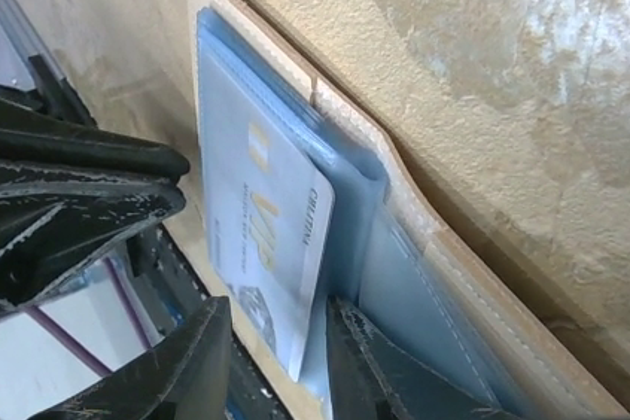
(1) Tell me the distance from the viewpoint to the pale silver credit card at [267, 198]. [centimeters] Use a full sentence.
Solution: The pale silver credit card at [267, 198] is at a depth of 14 centimeters.
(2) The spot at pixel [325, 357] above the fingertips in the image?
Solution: No.
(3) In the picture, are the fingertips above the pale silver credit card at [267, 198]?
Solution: No.
